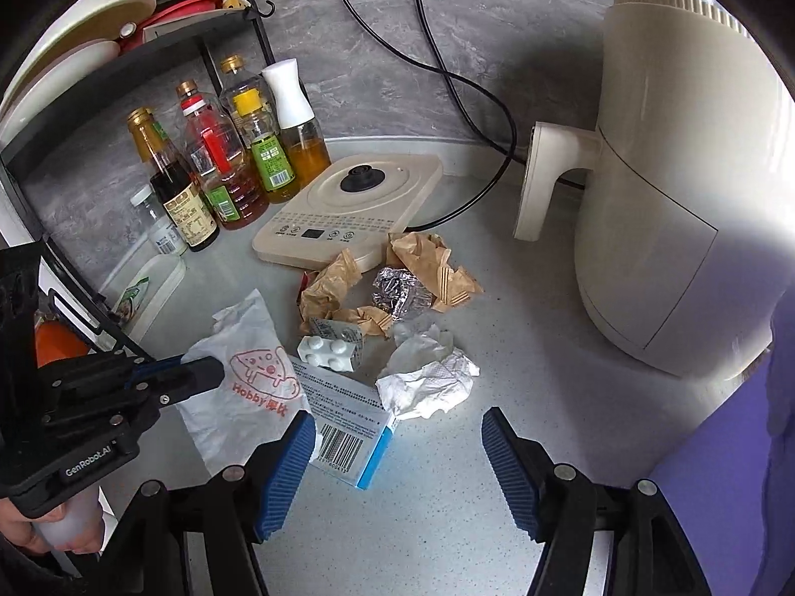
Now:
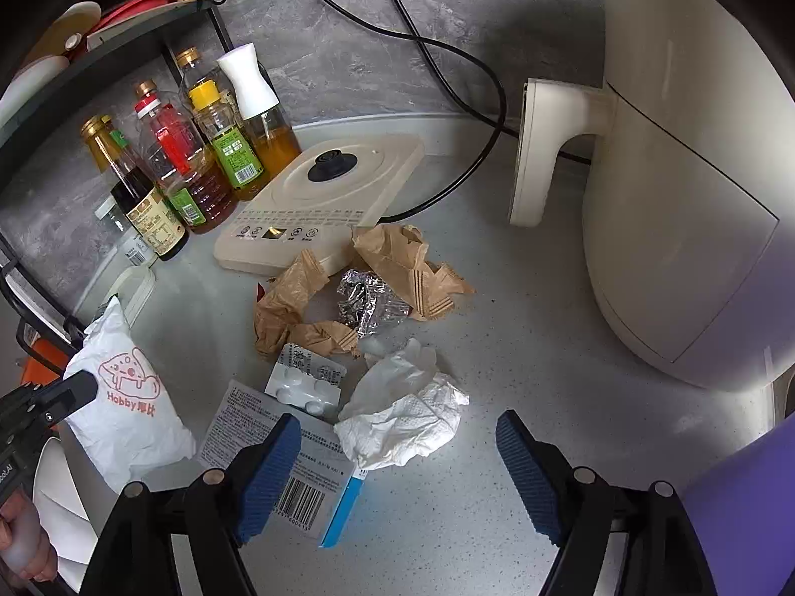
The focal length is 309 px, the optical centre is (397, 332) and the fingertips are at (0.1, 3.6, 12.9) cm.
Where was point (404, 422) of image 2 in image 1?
[430, 382]
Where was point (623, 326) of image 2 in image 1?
[602, 319]
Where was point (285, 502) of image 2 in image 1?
[326, 450]
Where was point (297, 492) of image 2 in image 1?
[338, 441]
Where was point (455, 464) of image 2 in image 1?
[467, 422]
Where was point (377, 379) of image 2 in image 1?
[407, 351]
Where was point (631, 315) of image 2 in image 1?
[608, 310]
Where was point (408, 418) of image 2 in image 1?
[433, 378]
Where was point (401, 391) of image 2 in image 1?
[427, 359]
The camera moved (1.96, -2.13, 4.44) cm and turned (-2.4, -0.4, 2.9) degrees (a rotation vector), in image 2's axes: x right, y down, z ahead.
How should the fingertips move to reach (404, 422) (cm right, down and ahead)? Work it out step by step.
Match in image 1: (430, 382)
Lens distortion: small
With the camera's turn undone = (430, 382) rotated by (2.4, 0.4, -2.9) degrees = (434, 367)
Disparity in y = 367 - 422 = -55 px
Pixels from centre = 367 - 332 = 35 px
Depth = (focal length * move down - pixels from centre * move ahead) / disparity = (309 * (-2.13) - 35 * 4.44) / (-55) = (-658.17 - 155.4) / (-55) = -813.57 / (-55) = 14.8 cm
Right of the camera ~ 0.3 cm
Down from the camera ~ 4.5 cm
Offset = (right, down, depth) - fingertips = (0.3, 4.5, 14.8) - (0.1, 3.6, 12.9) = (0.2, 0.9, 1.9) cm
Between the fingers? no
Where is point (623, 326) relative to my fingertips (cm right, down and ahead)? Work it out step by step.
Match in image 1: (602, 319)
Lens distortion: too large to triangulate
Depth by eye ~ 14.5 cm
Right of the camera ~ 13.2 cm
Down from the camera ~ -0.3 cm
Offset = (right, down, depth) - fingertips = (13.2, -0.3, 14.5) - (0.1, 3.6, 12.9) = (13.1, -3.9, 1.6) cm
Between the fingers? no
